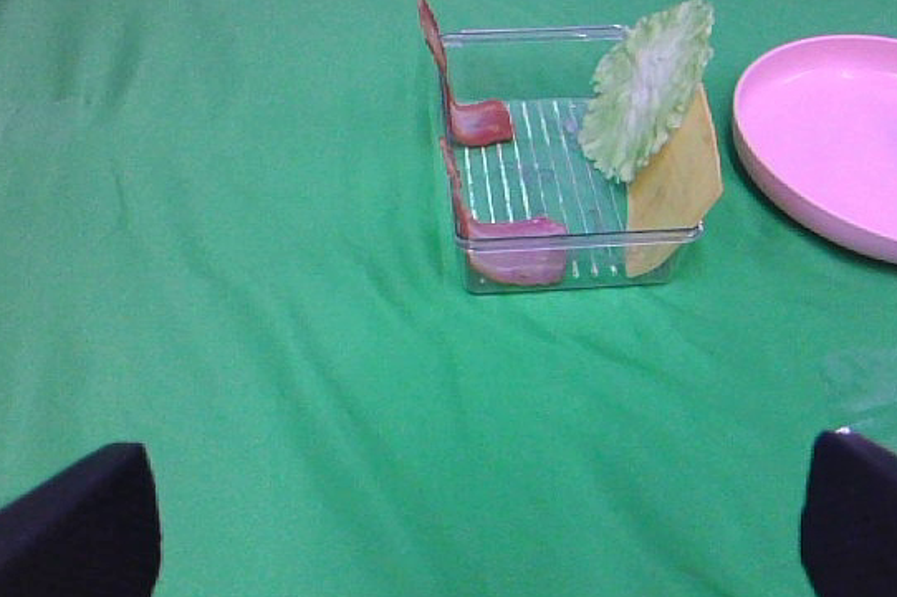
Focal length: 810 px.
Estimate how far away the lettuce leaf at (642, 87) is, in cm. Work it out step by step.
Physical size ≈ 11.2 cm
Edge pixels: (603, 172), (681, 4)
Size in the image = √((681 - 603)² + (172 - 4)²) = 185 px
Distance = focal length × physical size / size in the image = 810 × 11.2 / 185 = 49.0 cm
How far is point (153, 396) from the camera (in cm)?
41.0
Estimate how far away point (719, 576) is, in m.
0.36
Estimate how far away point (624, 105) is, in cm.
52.2
